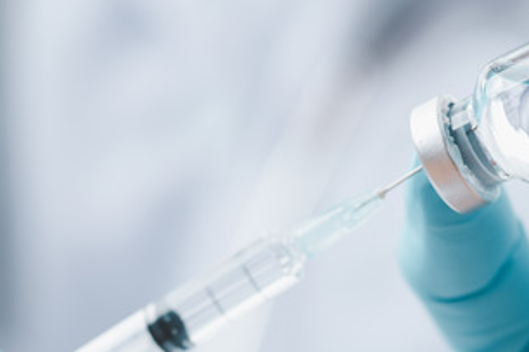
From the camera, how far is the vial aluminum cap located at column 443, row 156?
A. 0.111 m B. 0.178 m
B
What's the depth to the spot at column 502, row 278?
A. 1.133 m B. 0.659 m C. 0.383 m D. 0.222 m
D
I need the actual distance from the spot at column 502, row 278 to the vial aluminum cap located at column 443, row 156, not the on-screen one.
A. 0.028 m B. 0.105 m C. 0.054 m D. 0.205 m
C
